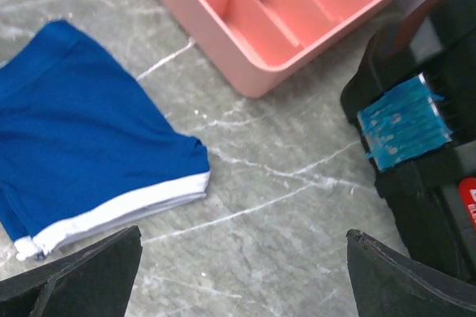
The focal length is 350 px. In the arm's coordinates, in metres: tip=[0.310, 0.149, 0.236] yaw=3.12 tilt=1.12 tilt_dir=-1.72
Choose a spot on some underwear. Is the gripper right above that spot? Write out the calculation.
Underwear: at (82, 163)
Where the gripper would land: (197, 259)
Offset right in the picture ≈ -0.116 m
Offset up in the picture ≈ 0.091 m
Picture right, in the arm's axes = (cos(yaw), sin(yaw)) = (cos(3.12), sin(3.12)) = (-1.000, 0.022)
Picture up, in the arm's axes = (-sin(yaw), cos(yaw)) = (-0.022, -1.000)
Move = offset right × picture right + offset up × picture up = -0.116 × (-1.000, 0.022) + 0.091 × (-0.022, -1.000) = (0.114, -0.094) m
Target = tip + move = (0.310, 0.149) + (0.114, -0.094) = (0.424, 0.055) m
Length of the move = √(0.114² + (-0.094)²) = 0.148 m
Lined up (within 0.02 m)? 0.148 ≥ 0.02, so no
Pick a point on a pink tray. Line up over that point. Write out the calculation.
Pink tray: at (261, 36)
Where the gripper would land: (197, 259)
Offset right in the picture ≈ 0.063 m
Offset up in the picture ≈ 0.255 m
Picture right, in the arm's axes = (cos(yaw), sin(yaw)) = (cos(3.12), sin(3.12)) = (-1.000, 0.022)
Picture up, in the arm's axes = (-sin(yaw), cos(yaw)) = (-0.022, -1.000)
Move = offset right × picture right + offset up × picture up = 0.063 × (-1.000, 0.022) + 0.255 × (-0.022, -1.000) = (-0.069, -0.254) m
Target = tip + move = (0.310, 0.149) + (-0.069, -0.254) = (0.241, -0.105) m
Length of the move = √((-0.069)² + (-0.254)²) = 0.263 m
Lined up to begin with (within 0.02 m)? 0.263 ≥ 0.02, so no
